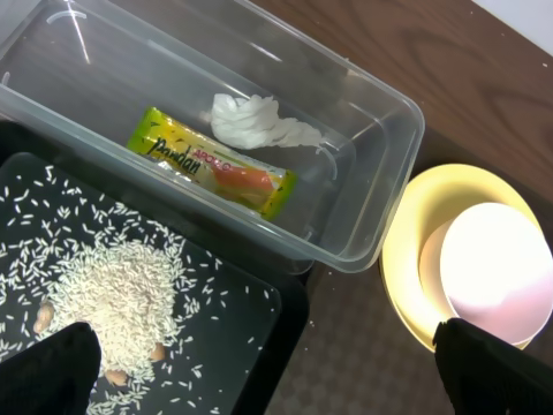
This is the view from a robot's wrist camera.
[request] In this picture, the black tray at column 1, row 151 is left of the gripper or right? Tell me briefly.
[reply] I'm going with left.
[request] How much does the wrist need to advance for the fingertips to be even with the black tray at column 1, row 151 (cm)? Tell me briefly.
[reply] Roughly 19.9 centimetres ahead of the tips.
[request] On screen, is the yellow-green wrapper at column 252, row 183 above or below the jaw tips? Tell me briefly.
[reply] In the frame, the yellow-green wrapper at column 252, row 183 is above the jaw tips.
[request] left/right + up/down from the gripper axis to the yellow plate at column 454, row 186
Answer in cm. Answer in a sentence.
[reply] The gripper should go 18.7 centimetres to the right and 7.0 centimetres down.
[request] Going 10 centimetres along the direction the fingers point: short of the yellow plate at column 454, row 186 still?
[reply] Yep.
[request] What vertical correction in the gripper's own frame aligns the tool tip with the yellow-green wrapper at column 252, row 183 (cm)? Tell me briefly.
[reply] The gripper should go 4.6 centimetres down.
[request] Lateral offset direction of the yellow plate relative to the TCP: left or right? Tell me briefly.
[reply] right
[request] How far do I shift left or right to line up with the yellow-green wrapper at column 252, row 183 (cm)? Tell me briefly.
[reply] Approximately 1.0 centimetres to the left.
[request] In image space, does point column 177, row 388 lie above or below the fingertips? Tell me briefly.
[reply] Point column 177, row 388 appears below the fingertips in the photo.
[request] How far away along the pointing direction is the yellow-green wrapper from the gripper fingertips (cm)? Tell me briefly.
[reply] Around 21.6 centimetres to go.
